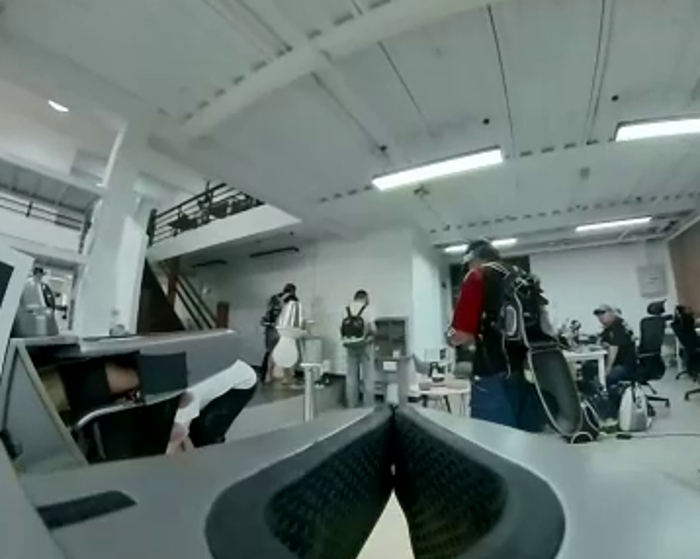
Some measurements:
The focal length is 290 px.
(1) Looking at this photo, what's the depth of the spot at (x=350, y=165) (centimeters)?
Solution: 316.7
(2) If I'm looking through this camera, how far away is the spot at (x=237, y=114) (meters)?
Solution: 2.390
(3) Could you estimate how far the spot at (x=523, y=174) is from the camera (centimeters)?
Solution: 309.9
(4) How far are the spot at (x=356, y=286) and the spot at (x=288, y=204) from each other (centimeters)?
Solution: 189.2
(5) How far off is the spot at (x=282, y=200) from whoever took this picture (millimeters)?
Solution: 3727
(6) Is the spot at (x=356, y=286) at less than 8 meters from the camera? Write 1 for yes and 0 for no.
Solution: 1
